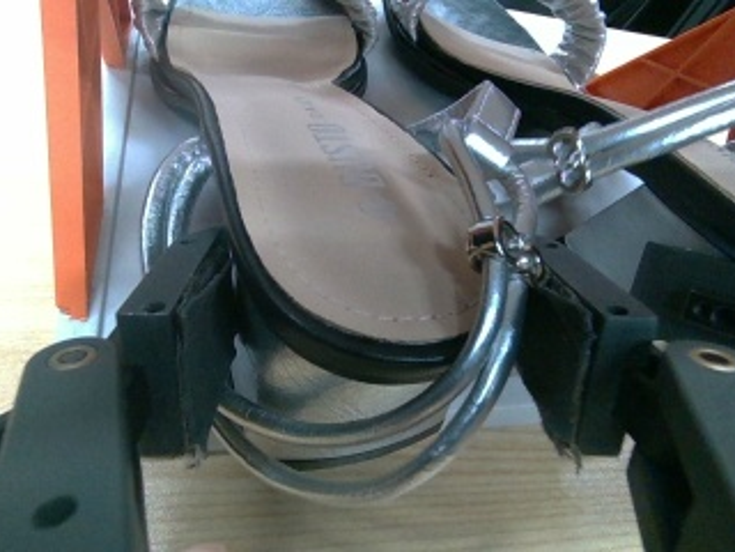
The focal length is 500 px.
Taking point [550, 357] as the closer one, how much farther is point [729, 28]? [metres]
0.120 meters
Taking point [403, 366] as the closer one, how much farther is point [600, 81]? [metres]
0.178 meters
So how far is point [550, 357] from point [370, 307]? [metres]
0.032 meters
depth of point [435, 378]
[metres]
0.089 meters
